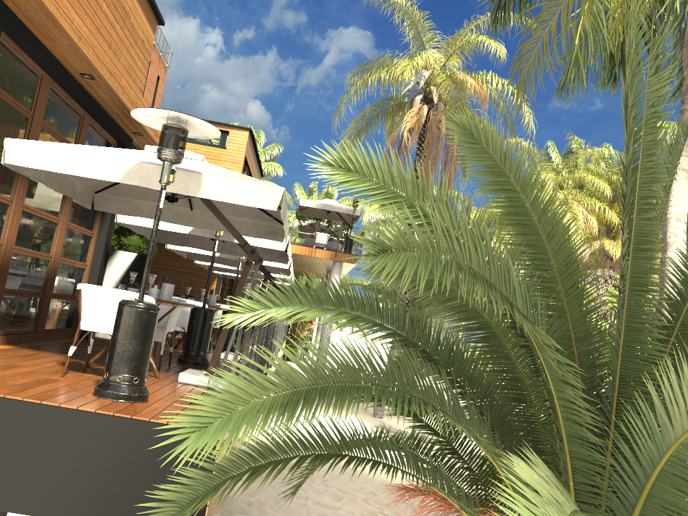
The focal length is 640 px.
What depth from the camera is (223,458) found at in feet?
12.0

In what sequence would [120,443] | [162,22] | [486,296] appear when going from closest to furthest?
[486,296] → [120,443] → [162,22]

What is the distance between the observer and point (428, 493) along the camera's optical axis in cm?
472

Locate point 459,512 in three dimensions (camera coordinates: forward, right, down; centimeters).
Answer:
(450, 80, 177)

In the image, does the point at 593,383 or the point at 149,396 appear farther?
the point at 149,396

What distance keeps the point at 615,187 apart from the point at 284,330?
16686 millimetres

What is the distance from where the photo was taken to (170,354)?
7317mm

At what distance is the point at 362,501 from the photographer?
10.0 metres

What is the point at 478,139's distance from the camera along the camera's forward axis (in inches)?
192

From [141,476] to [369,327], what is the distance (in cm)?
176

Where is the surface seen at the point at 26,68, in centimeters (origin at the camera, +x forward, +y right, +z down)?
(619, -309, -185)

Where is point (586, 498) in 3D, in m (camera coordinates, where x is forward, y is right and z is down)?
(3.59, 1.34, 1.33)

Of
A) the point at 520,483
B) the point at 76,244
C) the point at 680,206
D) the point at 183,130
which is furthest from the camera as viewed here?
the point at 680,206

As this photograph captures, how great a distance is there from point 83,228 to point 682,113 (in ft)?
31.8

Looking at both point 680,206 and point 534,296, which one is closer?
point 534,296

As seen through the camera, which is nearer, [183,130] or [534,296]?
[534,296]

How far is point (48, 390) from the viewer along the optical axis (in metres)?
4.57

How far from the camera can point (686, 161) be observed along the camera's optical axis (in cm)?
1064

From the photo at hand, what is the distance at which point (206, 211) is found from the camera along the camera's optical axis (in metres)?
7.78

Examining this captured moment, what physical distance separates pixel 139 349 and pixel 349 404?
2.30 meters

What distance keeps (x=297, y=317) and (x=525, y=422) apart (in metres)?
1.67

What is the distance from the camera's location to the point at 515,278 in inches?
127

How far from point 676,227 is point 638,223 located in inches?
315
